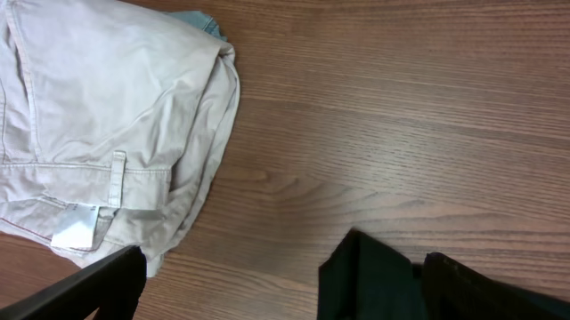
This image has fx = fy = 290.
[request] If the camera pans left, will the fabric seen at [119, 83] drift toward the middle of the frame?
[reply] Yes.
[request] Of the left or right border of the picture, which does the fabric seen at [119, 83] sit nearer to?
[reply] Left.
